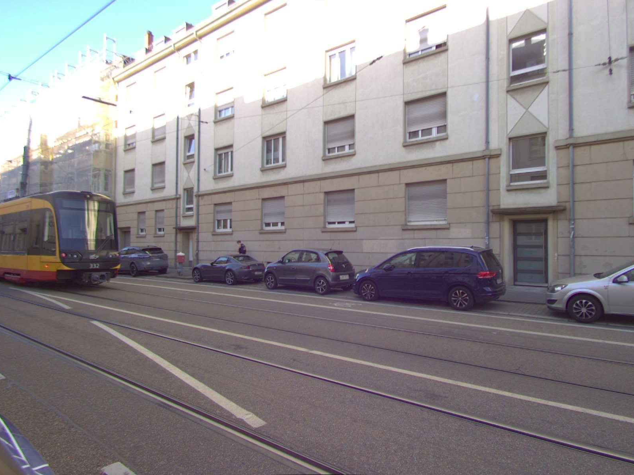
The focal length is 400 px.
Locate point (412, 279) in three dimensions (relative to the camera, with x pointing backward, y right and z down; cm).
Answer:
(-1104, 268, 114)

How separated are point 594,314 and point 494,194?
5.73 meters

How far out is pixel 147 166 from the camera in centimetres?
2834

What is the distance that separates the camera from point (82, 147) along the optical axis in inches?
1230

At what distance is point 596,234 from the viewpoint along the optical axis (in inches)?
459

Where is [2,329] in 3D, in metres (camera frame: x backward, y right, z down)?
(-7.11, -5.60, 1.60)

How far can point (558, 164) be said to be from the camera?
12.3 metres

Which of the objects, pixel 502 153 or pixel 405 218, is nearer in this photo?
pixel 502 153

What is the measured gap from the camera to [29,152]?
38.9 metres

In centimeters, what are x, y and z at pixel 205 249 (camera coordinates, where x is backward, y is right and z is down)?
(-2378, -666, 67)

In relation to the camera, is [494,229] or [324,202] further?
[324,202]

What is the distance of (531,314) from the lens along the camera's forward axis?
954cm

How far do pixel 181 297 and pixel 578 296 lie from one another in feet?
34.5

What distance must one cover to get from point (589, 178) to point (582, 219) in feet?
3.97

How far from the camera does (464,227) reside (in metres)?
14.1

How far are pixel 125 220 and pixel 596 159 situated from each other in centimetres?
1562

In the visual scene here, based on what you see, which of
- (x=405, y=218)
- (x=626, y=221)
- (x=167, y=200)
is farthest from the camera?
(x=167, y=200)

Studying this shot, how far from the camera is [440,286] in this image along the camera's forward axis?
34.7ft

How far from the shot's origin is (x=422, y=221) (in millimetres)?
15359

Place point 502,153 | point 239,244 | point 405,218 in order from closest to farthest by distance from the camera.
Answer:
point 502,153, point 405,218, point 239,244

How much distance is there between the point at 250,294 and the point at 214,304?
2790mm

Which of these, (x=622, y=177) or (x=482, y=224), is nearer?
(x=622, y=177)

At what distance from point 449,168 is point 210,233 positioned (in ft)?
47.7
